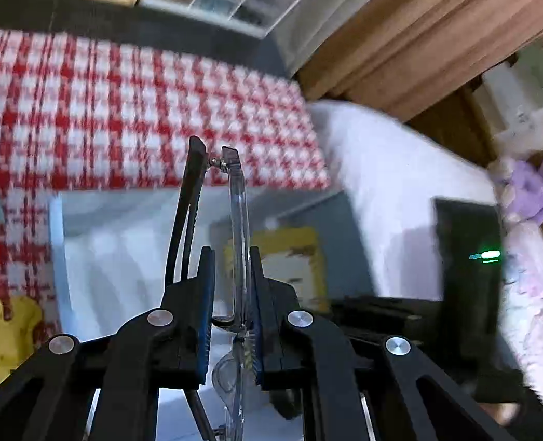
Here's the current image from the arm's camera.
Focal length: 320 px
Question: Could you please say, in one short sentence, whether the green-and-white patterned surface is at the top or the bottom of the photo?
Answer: The patterned surface at the top is red and white, not green and white.

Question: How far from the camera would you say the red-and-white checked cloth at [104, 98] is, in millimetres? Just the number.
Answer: 213

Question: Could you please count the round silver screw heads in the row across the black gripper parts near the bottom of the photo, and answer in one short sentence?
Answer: There are four round silver screw heads.

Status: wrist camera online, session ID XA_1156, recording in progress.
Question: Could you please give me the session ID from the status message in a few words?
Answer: XA_1156

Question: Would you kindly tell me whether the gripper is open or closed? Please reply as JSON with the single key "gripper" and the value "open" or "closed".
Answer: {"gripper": "open"}

